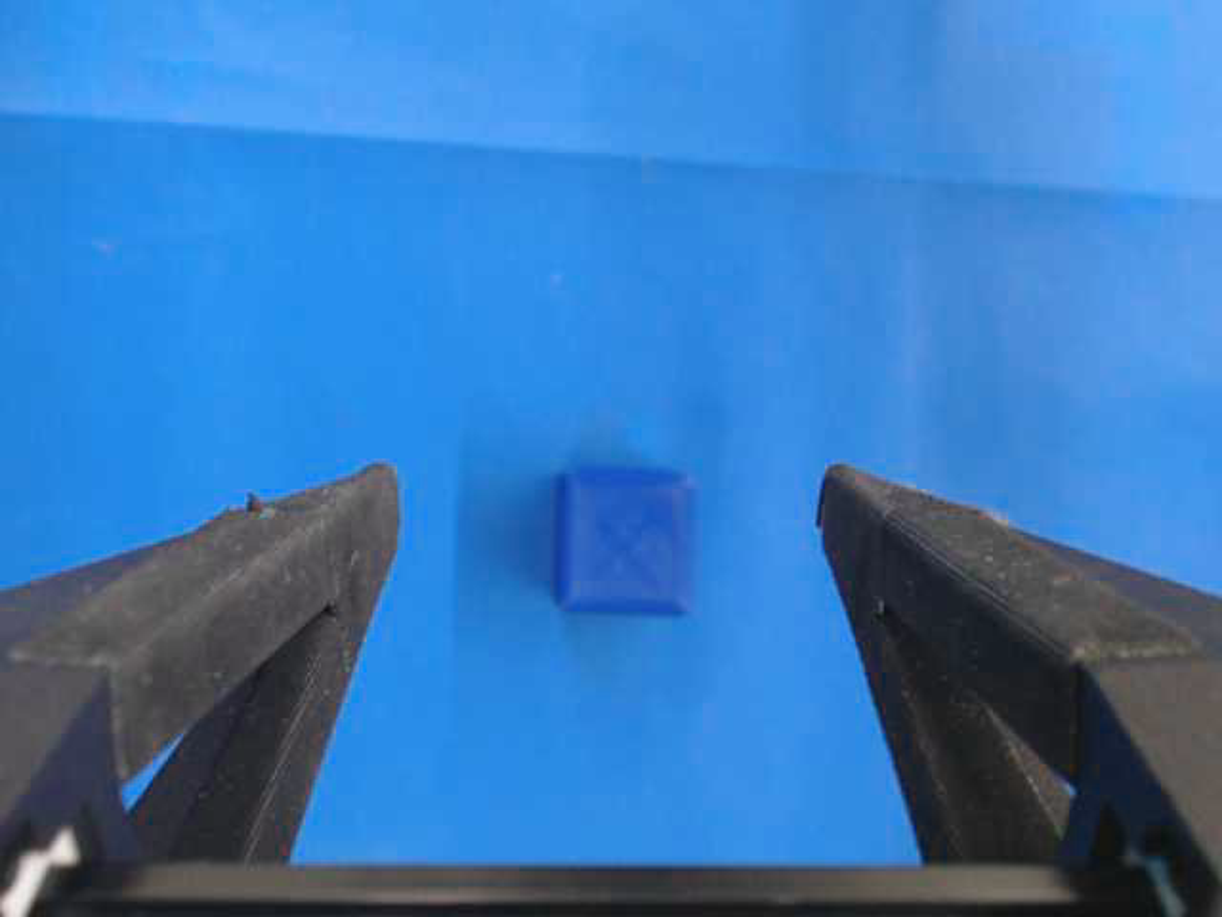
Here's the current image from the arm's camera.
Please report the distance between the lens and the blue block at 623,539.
32.7 cm or so.
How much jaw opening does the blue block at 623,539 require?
Something like 3.8 cm.
